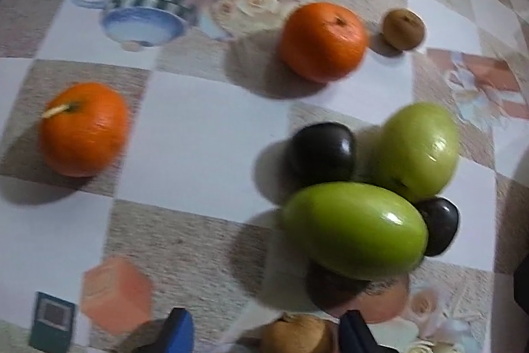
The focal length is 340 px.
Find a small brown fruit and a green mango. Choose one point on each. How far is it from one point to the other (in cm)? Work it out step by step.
Small brown fruit: pixel (298, 342), depth ≈ 11.5 cm
Green mango: pixel (363, 231), depth ≈ 11.5 cm
Offset across the image ≈ 4.5 cm
Depth offset = 11.5 − 11.5 = 0.0 cm
Straight-line distance = √(offset across the image² + depth offset²) = √(4.5² + 0.0²) = 4.5 cm
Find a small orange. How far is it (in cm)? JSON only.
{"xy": [85, 123], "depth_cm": 10.3}
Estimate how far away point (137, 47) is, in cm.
13.9
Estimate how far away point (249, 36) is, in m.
0.151
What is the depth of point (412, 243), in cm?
11.9
